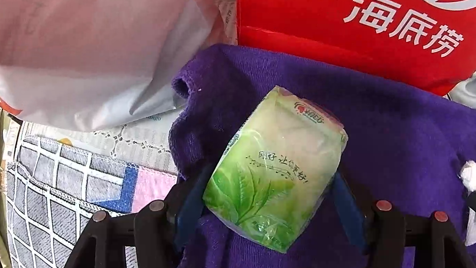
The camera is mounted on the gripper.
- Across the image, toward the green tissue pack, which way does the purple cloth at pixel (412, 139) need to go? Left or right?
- left
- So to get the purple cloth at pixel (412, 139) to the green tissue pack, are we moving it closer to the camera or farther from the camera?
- closer
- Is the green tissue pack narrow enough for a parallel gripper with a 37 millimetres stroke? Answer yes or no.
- no
